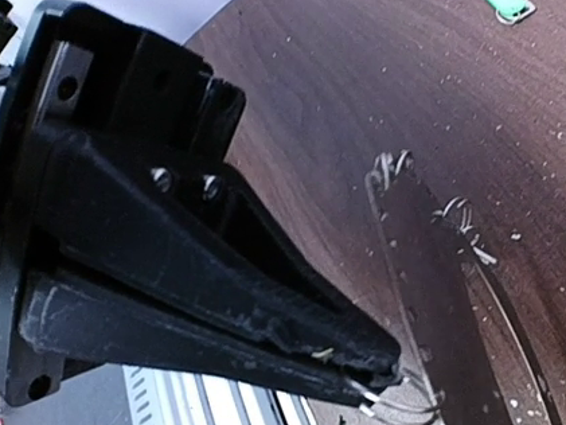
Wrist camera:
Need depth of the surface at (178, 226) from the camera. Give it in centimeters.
8.4

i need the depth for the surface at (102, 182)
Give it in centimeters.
8.3

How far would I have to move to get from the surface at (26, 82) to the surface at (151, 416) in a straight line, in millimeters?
304

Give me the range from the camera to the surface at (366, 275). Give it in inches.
10.6

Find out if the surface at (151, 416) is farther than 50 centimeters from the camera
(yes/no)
No.

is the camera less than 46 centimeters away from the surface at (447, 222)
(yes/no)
Yes.

